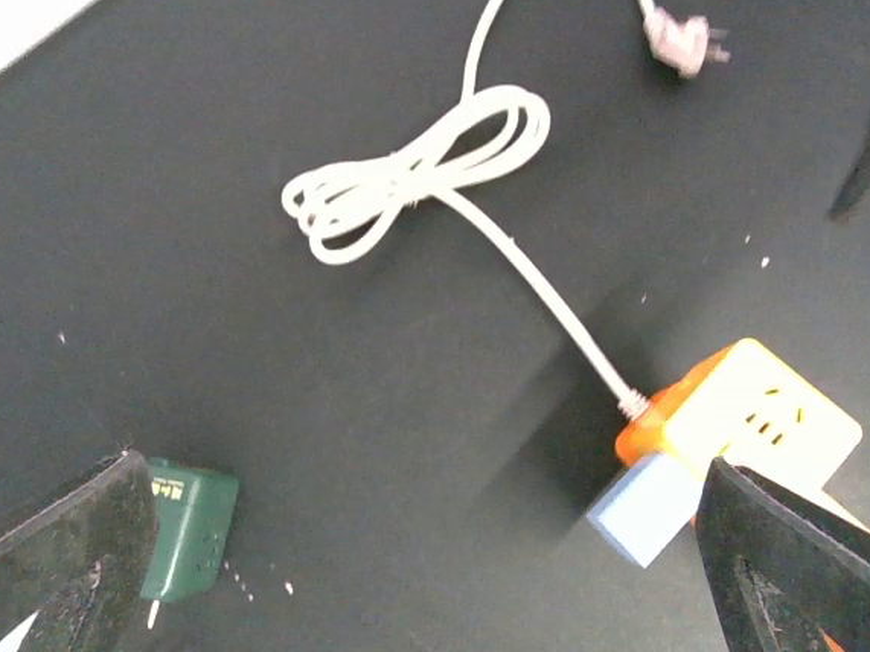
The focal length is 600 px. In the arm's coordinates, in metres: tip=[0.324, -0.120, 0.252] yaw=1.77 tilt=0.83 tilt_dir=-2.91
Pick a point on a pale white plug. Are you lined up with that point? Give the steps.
Pale white plug: pixel (684, 46)
Spot straight below the gripper: (446, 521)
Offset right in the picture ≈ 0.157 m
Offset up in the picture ≈ 0.289 m
Picture right, in the arm's axes = (cos(yaw), sin(yaw)) = (cos(1.77), sin(1.77)) = (-0.198, 0.980)
Picture up, in the arm's axes = (-sin(yaw), cos(yaw)) = (-0.980, -0.198)
Move = offset right × picture right + offset up × picture up = 0.157 × (-0.198, 0.980) + 0.289 × (-0.980, -0.198) = (-0.314, 0.097) m
Goal = tip + move = (0.324, -0.120) + (-0.314, 0.097) = (0.010, -0.023) m
Length of the move = √((-0.314)² + 0.097²) = 0.329 m
Lined up (within 0.02 m)? 0.329 ≥ 0.02, so no
